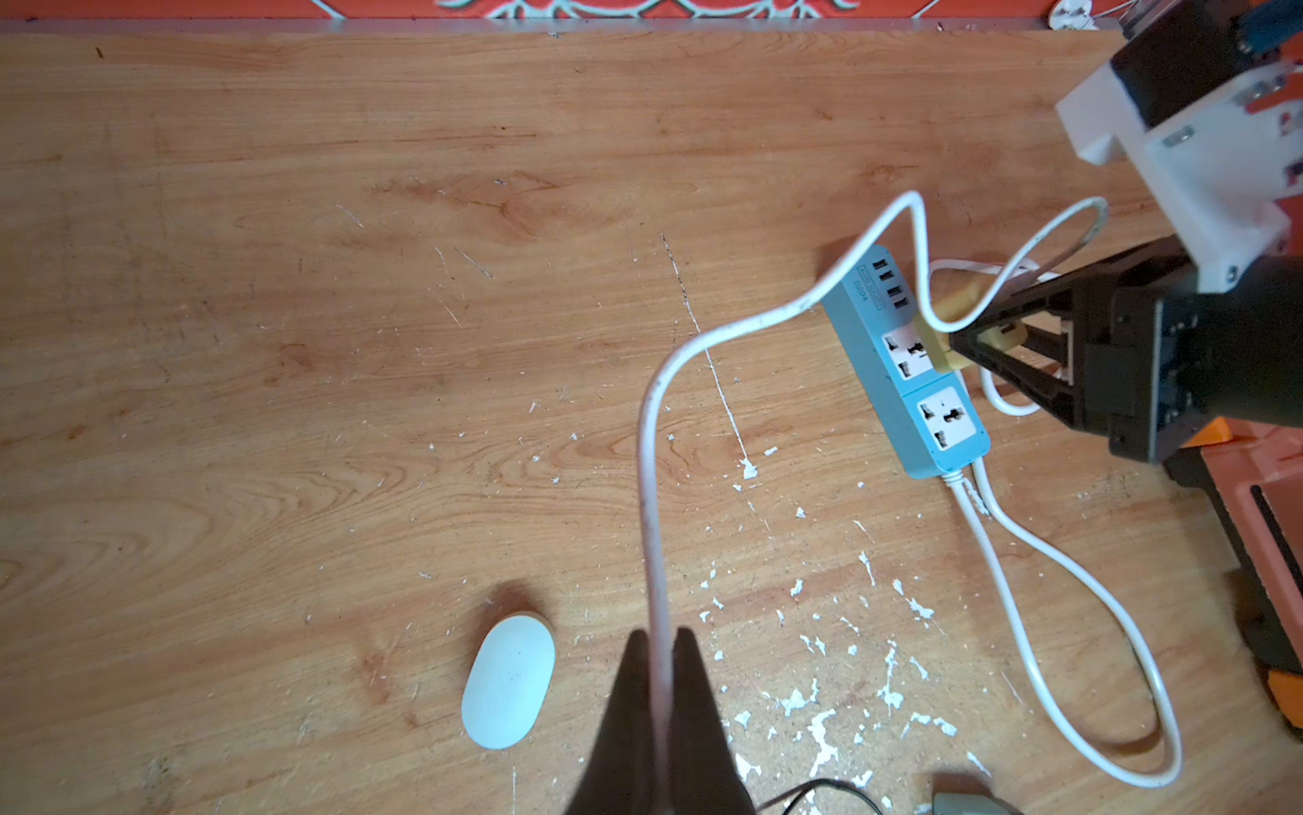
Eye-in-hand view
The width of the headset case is 4.1 centimeters.
